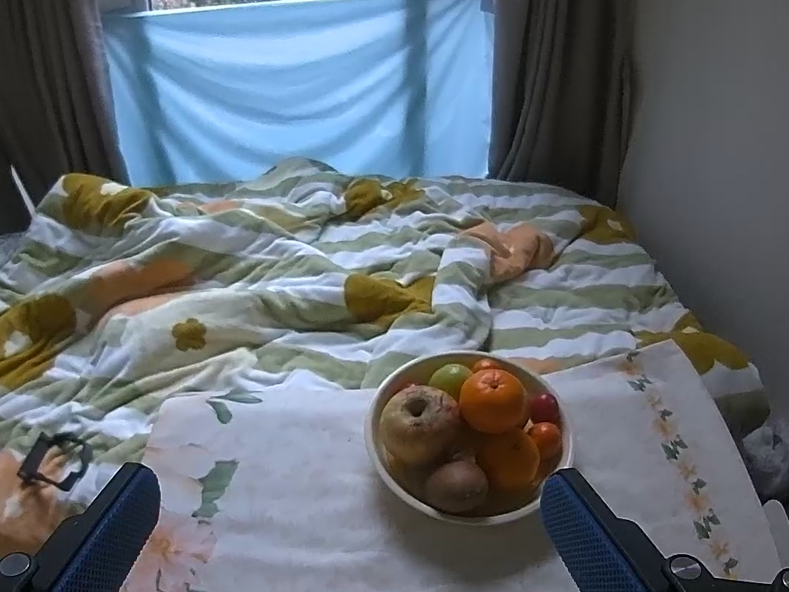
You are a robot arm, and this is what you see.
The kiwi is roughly 5 centimetres across.
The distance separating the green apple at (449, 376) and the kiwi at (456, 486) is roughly 12 centimetres.
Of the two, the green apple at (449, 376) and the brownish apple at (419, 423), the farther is the green apple.
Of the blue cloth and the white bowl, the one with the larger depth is the blue cloth.
